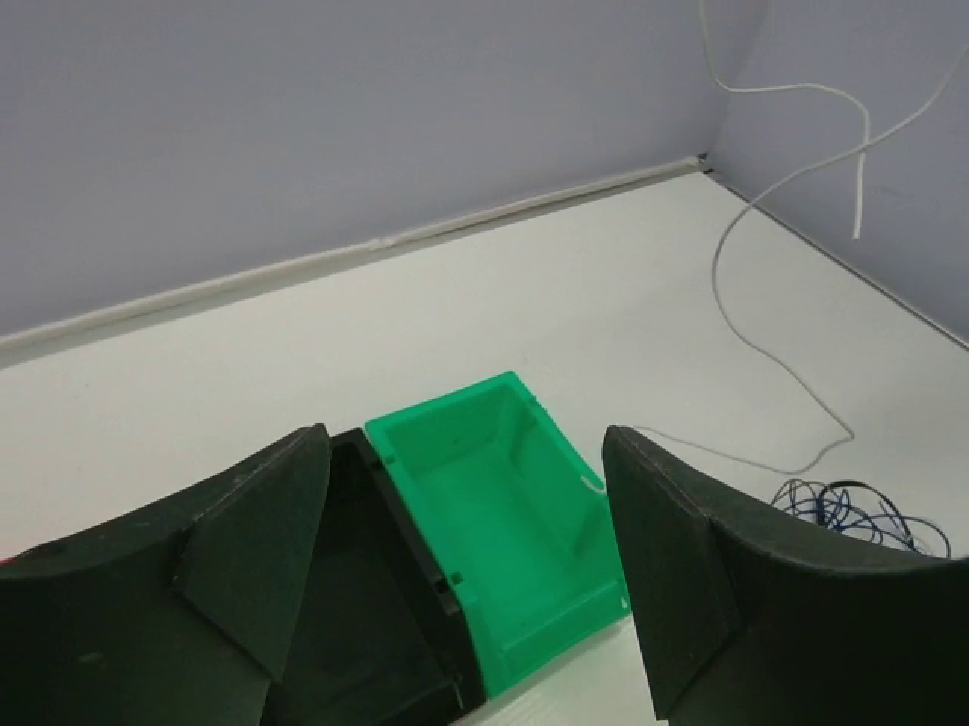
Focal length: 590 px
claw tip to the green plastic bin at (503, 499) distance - 12in
